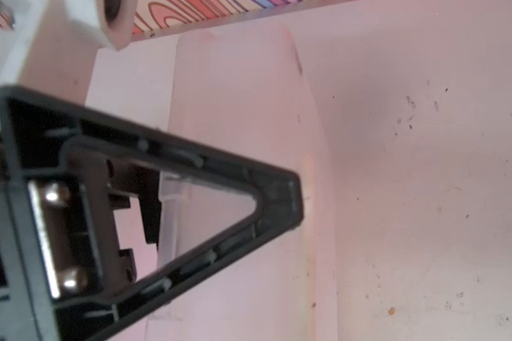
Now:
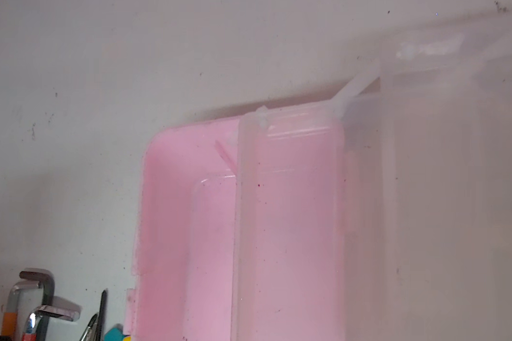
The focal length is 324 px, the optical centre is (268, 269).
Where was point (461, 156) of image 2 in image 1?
[374, 205]
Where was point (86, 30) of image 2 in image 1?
[113, 89]
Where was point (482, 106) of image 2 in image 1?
[391, 170]
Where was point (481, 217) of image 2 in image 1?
[384, 251]
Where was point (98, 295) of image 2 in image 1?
hidden
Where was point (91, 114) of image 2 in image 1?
hidden
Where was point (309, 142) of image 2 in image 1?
hidden
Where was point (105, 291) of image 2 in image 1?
hidden
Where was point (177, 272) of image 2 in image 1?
hidden
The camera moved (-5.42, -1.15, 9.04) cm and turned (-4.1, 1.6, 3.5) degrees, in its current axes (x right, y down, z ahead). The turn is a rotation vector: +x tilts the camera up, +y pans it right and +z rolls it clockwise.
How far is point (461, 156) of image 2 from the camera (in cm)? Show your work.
Same point in image 1: (374, 205)
Lens distortion: small, but non-square pixels can throw off triangulation
Depth by eye ≈ 25.9 cm
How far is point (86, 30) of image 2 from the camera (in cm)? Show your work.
Same point in image 1: (113, 89)
Lens distortion: small, but non-square pixels can throw off triangulation
Depth by eye ≈ 40.3 cm
